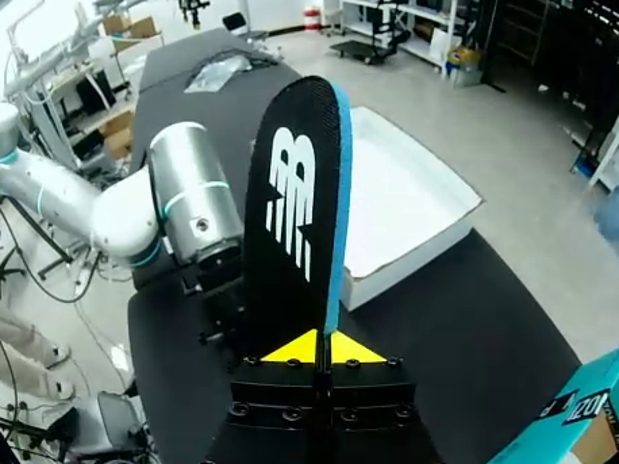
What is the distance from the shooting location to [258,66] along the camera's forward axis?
3.645 feet

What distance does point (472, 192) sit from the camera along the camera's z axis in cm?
44.7

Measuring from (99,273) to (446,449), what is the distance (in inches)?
75.47

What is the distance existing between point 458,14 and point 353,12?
227.2 centimetres

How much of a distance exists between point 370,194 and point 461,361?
14.75 inches

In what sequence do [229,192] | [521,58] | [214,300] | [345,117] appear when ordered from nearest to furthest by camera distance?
[345,117] < [214,300] < [229,192] < [521,58]

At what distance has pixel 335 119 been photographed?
10.4cm

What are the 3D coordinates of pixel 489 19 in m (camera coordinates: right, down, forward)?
(1.979, -2.398, 2.058)

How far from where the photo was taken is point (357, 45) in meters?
3.135

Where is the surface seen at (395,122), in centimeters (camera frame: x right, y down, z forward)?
(68.4, -88.6, 212.2)

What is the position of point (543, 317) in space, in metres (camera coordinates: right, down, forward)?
(0.430, 0.161, 0.380)

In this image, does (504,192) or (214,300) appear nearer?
(214,300)

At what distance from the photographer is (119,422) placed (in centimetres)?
72.0

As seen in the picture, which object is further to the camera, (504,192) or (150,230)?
(504,192)

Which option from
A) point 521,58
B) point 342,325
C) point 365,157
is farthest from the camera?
point 521,58

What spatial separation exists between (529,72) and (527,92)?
1.191 metres

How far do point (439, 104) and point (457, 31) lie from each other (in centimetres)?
111.6

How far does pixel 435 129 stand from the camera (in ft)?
6.721

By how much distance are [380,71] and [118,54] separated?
11.668 feet

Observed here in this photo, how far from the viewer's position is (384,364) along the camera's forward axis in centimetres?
8.4

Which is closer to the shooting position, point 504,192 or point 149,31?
point 504,192

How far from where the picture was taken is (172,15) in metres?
2.768

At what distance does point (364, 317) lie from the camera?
435 mm
